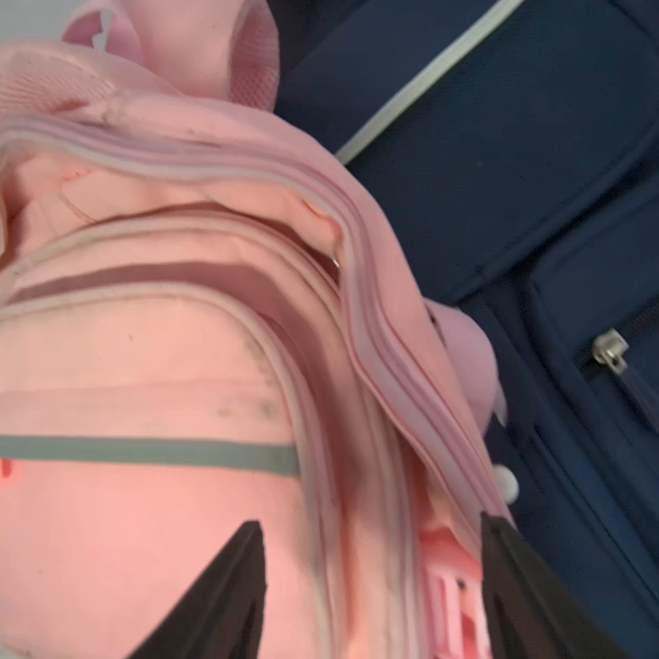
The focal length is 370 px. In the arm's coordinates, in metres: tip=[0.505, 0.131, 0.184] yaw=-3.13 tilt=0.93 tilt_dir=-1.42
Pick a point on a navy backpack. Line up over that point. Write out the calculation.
Navy backpack: pixel (587, 170)
Spot straight below the gripper: (355, 537)
Gap right in the image ≈ 0.108 m
Gap up in the image ≈ 0.140 m
Image right, in the arm's axes = (cos(yaw), sin(yaw)) = (cos(-3.13), sin(-3.13)) = (-1.000, -0.012)
Image up, in the arm's axes = (-sin(yaw), cos(yaw)) = (0.012, -1.000)
Move = gap right × image right + gap up × image up = 0.108 × (-1.000, -0.012) + 0.140 × (0.012, -1.000) = (-0.106, -0.141) m
Goal = tip + move = (0.505, 0.131) + (-0.106, -0.141) = (0.399, -0.010) m
Distance to move = √((-0.106)² + (-0.141)²) = 0.176 m
Already lined up (within 0.02 m)? 0.176 ≥ 0.02, so no
